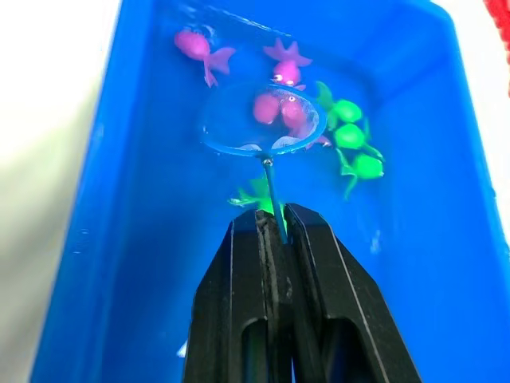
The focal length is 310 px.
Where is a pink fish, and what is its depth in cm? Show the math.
Pixel: (192, 43)
Opposite edges: (192, 32), (226, 73)
Size in the image = sqrt((226 - 192)**2 + (73 - 32)**2) = 53 px
True size ~ 3.1 cm
Depth = focal length * true size / size in the image = 310 * 3.1 / 53 = 18.1 cm
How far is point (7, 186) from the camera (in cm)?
15.3
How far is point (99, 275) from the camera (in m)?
0.089
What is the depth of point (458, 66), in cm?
19.3
